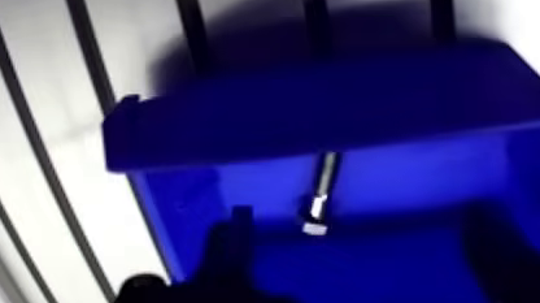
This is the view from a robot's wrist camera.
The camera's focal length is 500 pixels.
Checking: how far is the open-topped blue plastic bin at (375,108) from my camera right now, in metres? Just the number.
0.151
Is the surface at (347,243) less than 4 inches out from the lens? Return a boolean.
False
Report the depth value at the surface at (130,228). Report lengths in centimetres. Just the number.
25.9
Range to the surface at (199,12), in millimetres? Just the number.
204
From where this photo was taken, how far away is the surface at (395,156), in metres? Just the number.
0.217
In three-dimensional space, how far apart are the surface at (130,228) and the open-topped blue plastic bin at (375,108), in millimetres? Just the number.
162
